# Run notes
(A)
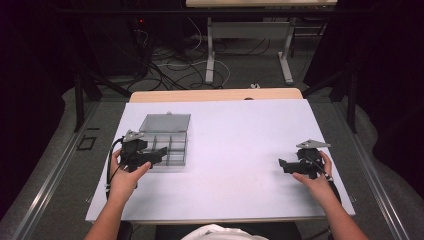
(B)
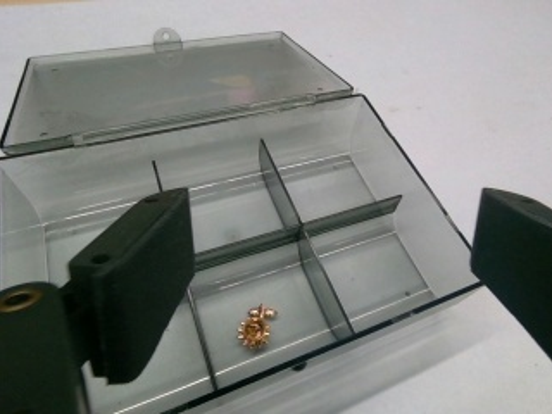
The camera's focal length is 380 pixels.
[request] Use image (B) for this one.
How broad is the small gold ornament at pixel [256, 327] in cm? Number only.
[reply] 1.5
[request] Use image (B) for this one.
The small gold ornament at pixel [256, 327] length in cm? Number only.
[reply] 2.1
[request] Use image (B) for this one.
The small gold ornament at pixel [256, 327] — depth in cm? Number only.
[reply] 17.6
